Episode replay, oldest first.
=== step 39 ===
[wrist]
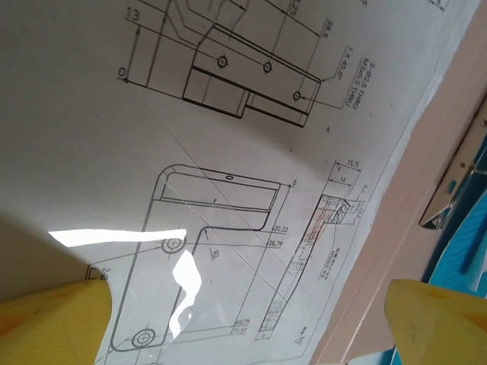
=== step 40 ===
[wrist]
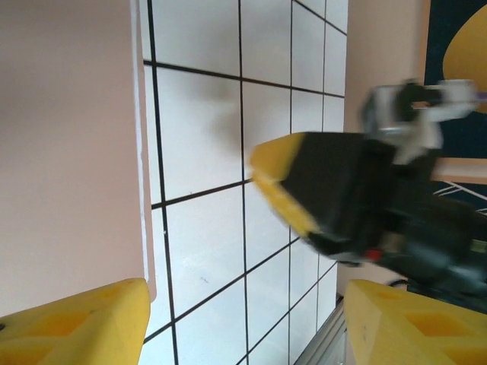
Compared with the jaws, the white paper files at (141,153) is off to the left.
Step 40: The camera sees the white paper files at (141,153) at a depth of 0.205 m.
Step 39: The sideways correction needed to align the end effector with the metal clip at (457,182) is 0.122 m right.
